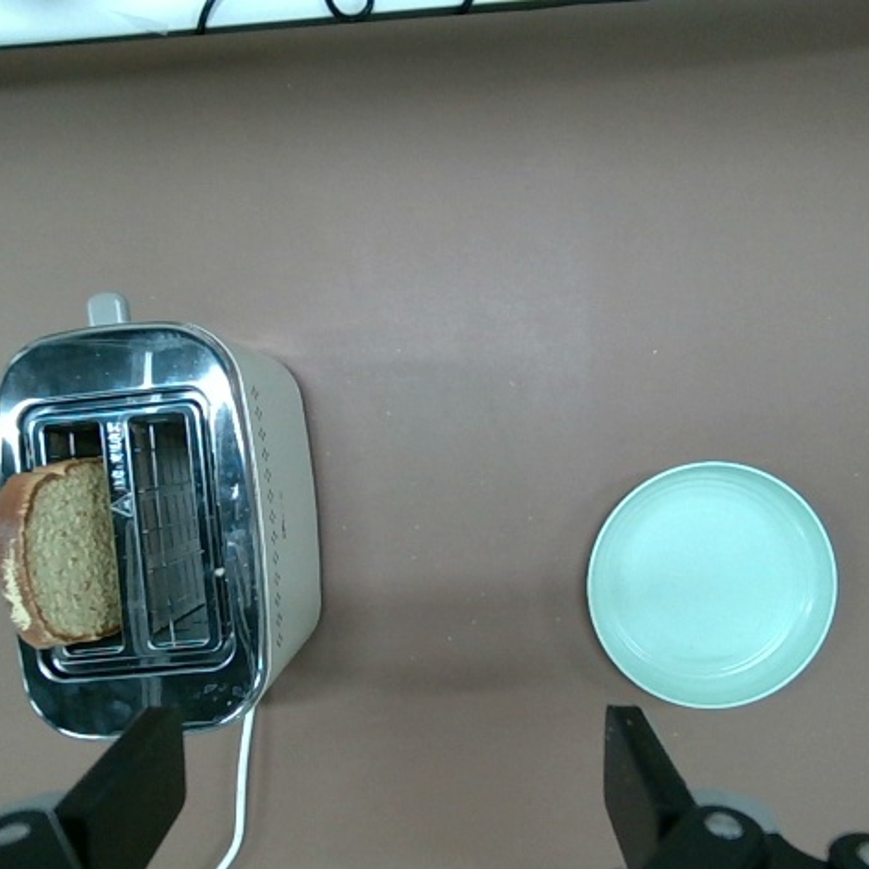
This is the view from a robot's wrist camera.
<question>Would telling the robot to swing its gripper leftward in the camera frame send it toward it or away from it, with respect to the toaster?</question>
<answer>toward it</answer>
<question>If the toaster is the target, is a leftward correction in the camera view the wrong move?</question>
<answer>no</answer>
